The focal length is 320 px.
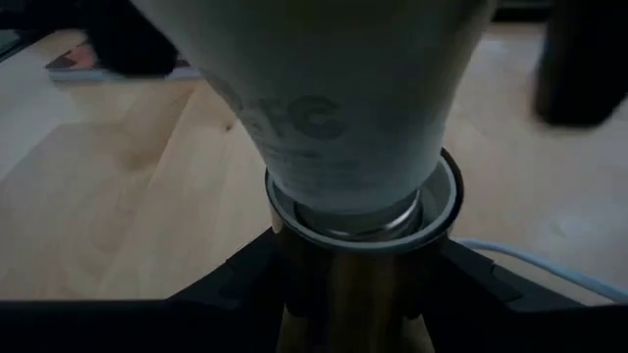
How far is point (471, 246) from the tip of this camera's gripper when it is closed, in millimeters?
73

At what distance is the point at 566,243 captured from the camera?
0.489 ft

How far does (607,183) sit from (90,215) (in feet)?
0.928

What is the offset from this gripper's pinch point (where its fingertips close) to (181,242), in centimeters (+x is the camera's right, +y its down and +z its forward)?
(-7.5, 1.2, 4.2)

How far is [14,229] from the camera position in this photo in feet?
0.516

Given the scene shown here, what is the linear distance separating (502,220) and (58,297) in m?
0.204

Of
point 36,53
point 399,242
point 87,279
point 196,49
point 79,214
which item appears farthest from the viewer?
point 36,53

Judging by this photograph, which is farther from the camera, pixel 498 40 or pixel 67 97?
pixel 498 40

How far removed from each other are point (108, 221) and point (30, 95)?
0.620ft

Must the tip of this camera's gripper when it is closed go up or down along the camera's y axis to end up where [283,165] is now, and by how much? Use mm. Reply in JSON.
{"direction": "up", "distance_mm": 21}

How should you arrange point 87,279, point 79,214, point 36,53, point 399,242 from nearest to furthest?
point 399,242 → point 87,279 → point 79,214 → point 36,53

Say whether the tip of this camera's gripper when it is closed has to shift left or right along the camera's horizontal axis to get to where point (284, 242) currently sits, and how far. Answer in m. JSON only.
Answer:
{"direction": "left", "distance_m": 0.018}

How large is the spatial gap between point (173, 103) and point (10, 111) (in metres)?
0.123

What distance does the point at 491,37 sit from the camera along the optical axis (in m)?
0.359

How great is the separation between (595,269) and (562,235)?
19 mm

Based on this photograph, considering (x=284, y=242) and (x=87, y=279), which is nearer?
(x=284, y=242)

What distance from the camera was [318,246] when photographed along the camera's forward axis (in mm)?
65

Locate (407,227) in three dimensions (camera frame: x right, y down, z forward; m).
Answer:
(0.020, 0.011, 0.070)

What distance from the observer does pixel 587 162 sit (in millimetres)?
194

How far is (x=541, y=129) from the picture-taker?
0.727 ft

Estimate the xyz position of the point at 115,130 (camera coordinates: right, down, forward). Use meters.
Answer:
(-0.142, -0.033, 0.223)

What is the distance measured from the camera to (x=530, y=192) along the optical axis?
175 millimetres

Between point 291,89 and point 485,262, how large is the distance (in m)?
0.063

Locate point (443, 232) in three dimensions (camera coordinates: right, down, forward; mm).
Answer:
(26, 11, 67)

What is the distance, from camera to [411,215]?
71mm

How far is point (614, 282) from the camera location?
0.438 feet
